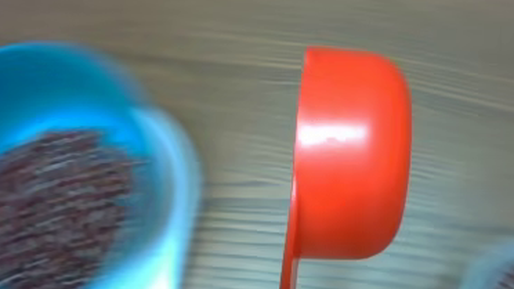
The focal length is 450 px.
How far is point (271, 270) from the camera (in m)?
0.32
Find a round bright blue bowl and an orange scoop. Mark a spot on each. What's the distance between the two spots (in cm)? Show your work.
Round bright blue bowl: at (26, 90), depth: about 29.3 cm
Orange scoop: at (333, 152), depth: about 10.9 cm
Difference across the image: about 19.5 cm
Depth difference = 29.3 - 10.9 = 18.4 cm
Straight-line distance = sqrt(difference across the image^2 + depth difference^2) = sqrt(19.5^2 + 18.4^2) = 26.8 cm
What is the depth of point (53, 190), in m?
0.30
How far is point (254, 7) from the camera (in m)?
0.38
